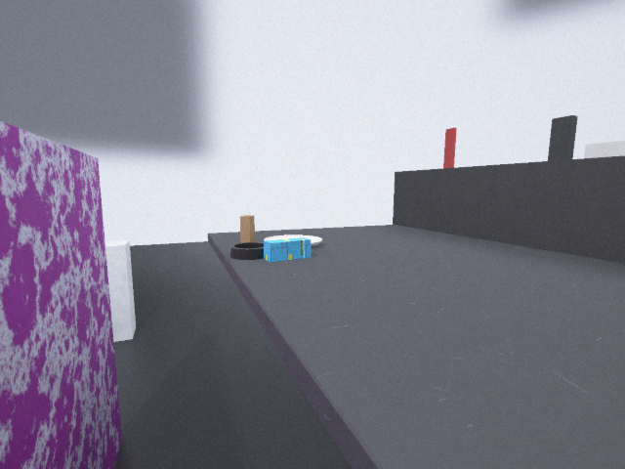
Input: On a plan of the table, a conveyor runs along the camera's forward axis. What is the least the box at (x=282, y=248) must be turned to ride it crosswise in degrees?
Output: 32°
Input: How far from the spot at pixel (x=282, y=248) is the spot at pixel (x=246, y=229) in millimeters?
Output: 193 millimeters
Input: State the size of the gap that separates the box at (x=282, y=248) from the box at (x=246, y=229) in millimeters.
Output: 150 millimeters
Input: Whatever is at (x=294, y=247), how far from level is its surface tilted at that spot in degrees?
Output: 90°
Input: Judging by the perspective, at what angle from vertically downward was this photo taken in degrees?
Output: 82°
